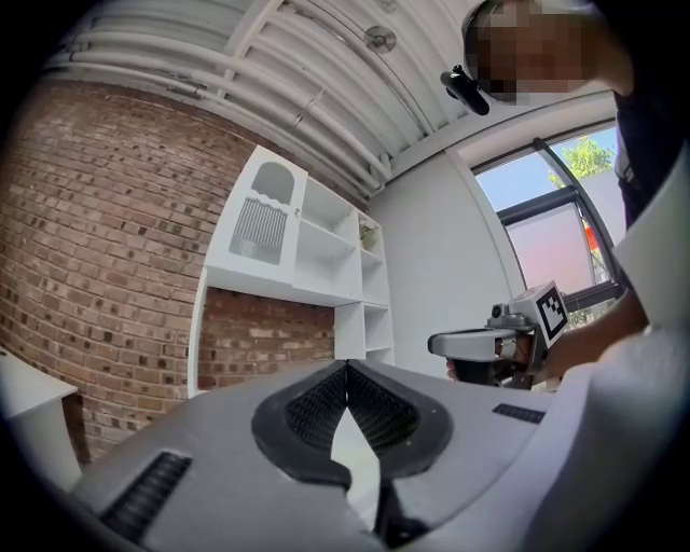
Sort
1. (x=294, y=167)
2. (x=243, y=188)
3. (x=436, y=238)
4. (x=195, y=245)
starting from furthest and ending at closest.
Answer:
(x=436, y=238) → (x=294, y=167) → (x=195, y=245) → (x=243, y=188)

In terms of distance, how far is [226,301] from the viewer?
2.197 ft

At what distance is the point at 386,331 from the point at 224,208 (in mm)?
1069

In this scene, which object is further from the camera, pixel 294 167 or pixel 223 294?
pixel 294 167

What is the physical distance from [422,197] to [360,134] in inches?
37.30

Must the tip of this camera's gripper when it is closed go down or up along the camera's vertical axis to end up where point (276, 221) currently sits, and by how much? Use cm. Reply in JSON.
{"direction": "up", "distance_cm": 27.2}

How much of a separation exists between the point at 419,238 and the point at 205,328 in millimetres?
1598

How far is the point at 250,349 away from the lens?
68.3 centimetres

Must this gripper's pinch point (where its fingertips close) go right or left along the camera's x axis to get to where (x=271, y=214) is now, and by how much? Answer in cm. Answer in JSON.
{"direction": "left", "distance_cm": 31.3}

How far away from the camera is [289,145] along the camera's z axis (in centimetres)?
118.2

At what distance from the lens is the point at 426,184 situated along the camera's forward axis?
1.428 meters

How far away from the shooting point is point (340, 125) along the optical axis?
1.033 metres

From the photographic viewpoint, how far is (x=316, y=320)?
1.001 meters

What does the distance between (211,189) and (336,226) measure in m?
0.857

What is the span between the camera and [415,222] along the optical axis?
143.2 centimetres

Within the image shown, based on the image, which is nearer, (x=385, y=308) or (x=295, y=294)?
(x=295, y=294)

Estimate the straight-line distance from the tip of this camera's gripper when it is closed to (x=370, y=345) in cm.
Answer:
105.4

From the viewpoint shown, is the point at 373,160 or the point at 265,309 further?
the point at 373,160

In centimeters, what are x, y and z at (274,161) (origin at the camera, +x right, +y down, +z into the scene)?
(-35.7, -56.9, 67.9)

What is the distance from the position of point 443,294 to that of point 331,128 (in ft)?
5.127

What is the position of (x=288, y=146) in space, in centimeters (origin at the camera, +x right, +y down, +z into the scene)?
(-51.6, -115.7, 119.3)

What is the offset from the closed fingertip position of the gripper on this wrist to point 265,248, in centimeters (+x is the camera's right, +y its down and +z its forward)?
(-30.1, -15.1, 44.7)

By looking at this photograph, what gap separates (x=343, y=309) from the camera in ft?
3.153

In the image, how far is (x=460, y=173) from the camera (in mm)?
1177

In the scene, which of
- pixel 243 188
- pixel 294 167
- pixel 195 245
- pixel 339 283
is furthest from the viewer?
pixel 339 283

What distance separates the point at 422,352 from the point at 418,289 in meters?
0.492

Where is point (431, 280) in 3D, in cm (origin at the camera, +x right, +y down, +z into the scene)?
(67.5, 4.4, 120.5)
